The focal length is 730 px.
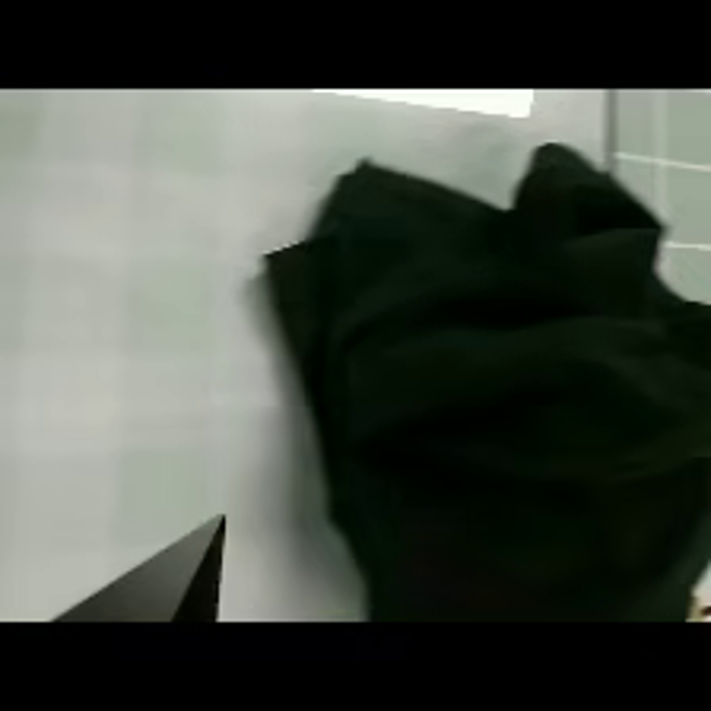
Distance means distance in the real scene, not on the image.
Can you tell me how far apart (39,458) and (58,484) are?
0.52 inches

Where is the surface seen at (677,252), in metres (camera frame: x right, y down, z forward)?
(0.223, -0.087, 0.442)

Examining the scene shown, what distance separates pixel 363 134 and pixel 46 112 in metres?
0.156

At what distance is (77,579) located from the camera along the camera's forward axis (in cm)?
30.3

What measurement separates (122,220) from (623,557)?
0.849ft

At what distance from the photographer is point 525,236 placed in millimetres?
325

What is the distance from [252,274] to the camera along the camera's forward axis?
0.343 metres

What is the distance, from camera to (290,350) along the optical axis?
0.348m

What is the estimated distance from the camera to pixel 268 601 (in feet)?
1.079

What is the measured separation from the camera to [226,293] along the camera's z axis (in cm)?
34.0

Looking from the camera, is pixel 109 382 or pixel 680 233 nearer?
pixel 109 382

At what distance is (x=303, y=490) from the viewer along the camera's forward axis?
0.341 m

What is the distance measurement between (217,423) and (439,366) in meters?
0.104

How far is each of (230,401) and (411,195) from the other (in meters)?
0.136

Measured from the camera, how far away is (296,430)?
13.56 inches

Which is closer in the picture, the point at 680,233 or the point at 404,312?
the point at 404,312

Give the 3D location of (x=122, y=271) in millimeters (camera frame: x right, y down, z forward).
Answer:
(-84, -56, 327)

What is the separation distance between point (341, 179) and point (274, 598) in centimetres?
20.7

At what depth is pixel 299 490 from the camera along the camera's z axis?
1.118 ft

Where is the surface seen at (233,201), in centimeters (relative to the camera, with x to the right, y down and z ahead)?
(-3.6, -9.2, 34.7)
